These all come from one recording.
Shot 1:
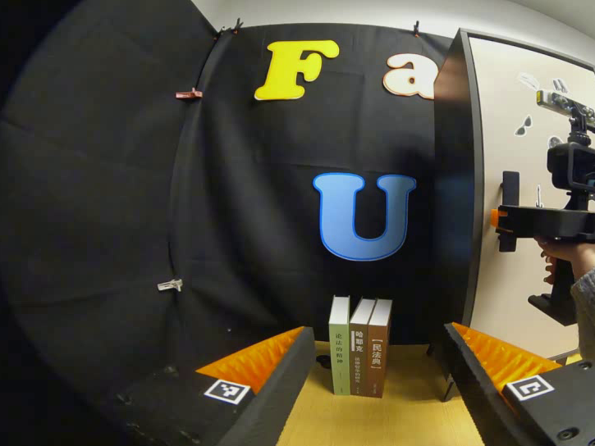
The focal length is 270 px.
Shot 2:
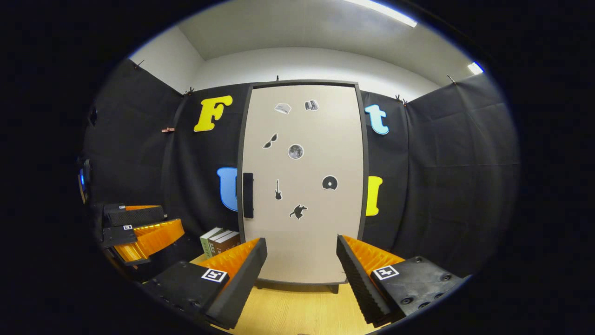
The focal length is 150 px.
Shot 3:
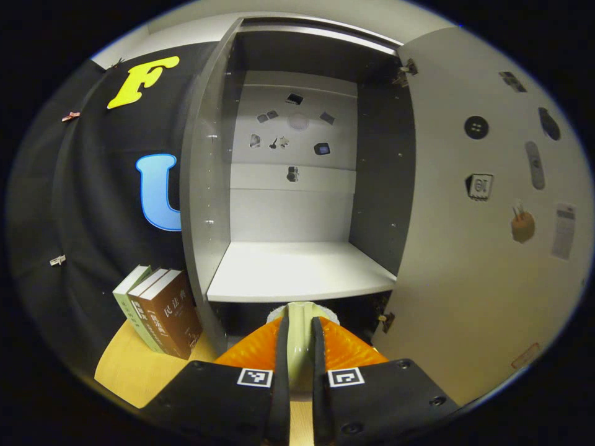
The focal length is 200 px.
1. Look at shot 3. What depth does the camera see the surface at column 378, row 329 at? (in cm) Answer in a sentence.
From where the picture was taken, the surface at column 378, row 329 is about 35.7 centimetres away.
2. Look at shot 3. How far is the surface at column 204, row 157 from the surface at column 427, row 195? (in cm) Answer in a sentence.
In the real scene, the surface at column 204, row 157 and the surface at column 427, row 195 are separated by 35.7 centimetres, point to point.
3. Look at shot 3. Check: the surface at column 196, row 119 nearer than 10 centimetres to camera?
no
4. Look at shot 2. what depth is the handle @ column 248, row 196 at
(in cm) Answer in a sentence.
Along the camera's viewing axis, the handle @ column 248, row 196 is 41.1 centimetres out.
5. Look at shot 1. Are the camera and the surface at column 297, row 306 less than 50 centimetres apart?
no
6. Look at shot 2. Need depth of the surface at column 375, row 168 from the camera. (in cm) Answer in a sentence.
The photo places the surface at column 375, row 168 at a depth of 93.0 centimetres.
